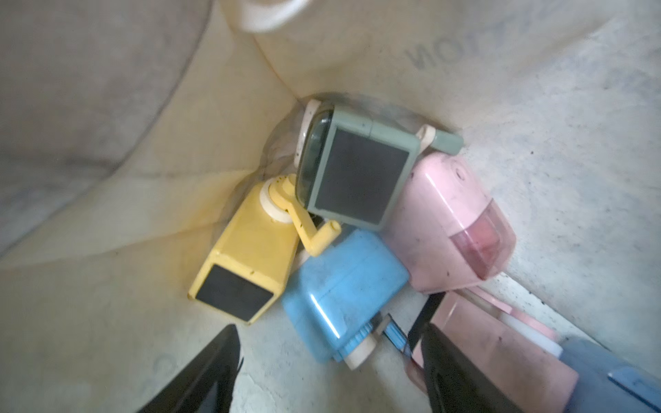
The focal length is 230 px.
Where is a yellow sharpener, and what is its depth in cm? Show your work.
Position in the image: (239, 283)
Edges: (228, 223), (287, 279)
Size in the image = √((287 - 228)² + (279 - 223)²) = 81 px
True size ≈ 4.6 cm
Depth = focal length · true size / size in the image = 230 · 4.6 / 81 = 13.1 cm
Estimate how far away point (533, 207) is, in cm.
15.5
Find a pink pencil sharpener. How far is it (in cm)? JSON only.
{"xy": [448, 234], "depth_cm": 14.2}
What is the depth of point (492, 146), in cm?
15.0
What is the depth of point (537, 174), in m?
0.15
